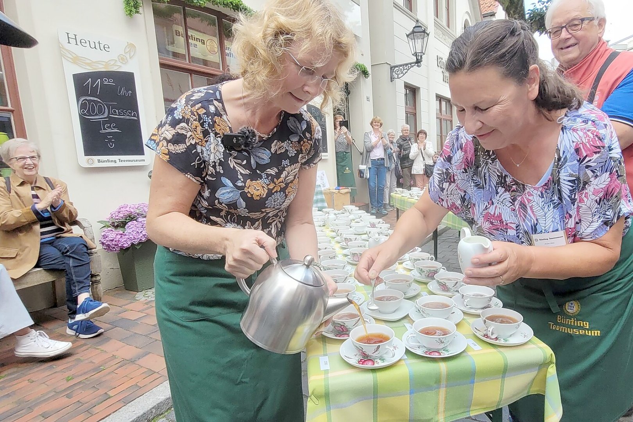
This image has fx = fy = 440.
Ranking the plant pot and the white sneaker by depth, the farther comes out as the plant pot.
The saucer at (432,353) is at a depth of 39.7 inches.
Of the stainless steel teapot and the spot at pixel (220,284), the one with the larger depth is the spot at pixel (220,284).
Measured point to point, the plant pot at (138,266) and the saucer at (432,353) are 89.8 inches apart.
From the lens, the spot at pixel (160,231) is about 41.2 inches away.
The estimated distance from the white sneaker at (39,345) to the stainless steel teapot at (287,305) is 67.3 inches.
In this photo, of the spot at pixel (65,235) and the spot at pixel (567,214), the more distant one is the spot at pixel (65,235).
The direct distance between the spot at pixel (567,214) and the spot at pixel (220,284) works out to 35.2 inches.
